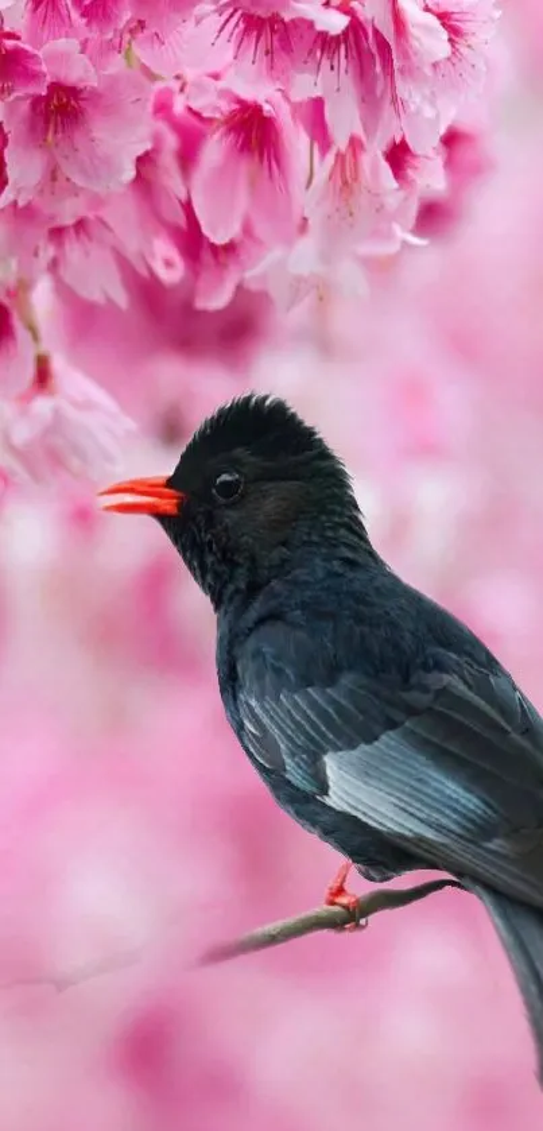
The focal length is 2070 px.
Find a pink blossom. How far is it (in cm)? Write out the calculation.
Pixel: (248, 166)
Endpoints: (231, 88), (264, 241)
Size in pixels = √((264 - 231)² + (241 - 88)²) = 157 px
Real size ≈ 3.0 cm
Distance from the camera = focal length × real size / size in pixels = 2070 × 3.0 / 157 = 39.6 cm
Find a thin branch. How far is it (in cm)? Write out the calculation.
Pixel: (321, 920)
Endpoints: (200, 957), (461, 884)
Size in pixels = √((461 - 200)² + (957 - 884)²) = 271 px
Real size ≈ 5.6 cm
Distance from the camera = focal length × real size / size in pixels = 2070 × 5.6 / 271 = 42.8 cm
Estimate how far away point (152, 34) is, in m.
0.360
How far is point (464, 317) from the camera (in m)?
0.472
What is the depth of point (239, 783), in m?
0.446
